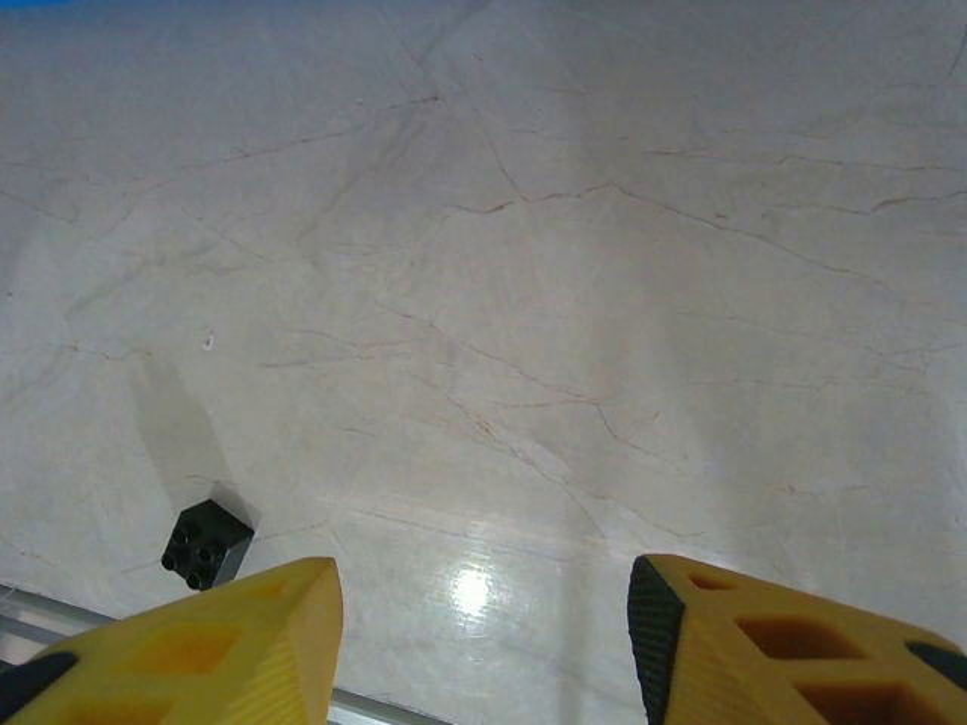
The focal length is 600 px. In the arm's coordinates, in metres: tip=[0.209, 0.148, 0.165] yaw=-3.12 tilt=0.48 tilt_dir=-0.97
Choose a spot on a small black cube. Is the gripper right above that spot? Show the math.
Small black cube: at (209, 539)
Spot straight below the gripper: (588, 427)
Error right in the picture ≈ -0.178 m
Error up in the picture ≈ -0.058 m
Picture right, in the arm's axes = (cos(yaw), sin(yaw)) = (cos(-3.12), sin(-3.12)) = (-1.000, -0.022)
Picture up, in the arm's axes = (-sin(yaw), cos(yaw)) = (0.022, -1.000)
Move = error right × picture right + error up × picture up = -0.178 × (-1.000, -0.022) + (-0.058) × (0.022, -1.000) = (0.177, 0.062) m
Target = tip + move = (0.209, 0.148) + (0.177, 0.062) = (0.386, 0.210) m
Distance to move = √(0.177² + 0.062²) = 0.188 m
Lined up (within 0.02 m)? 0.188 ≥ 0.02, so no
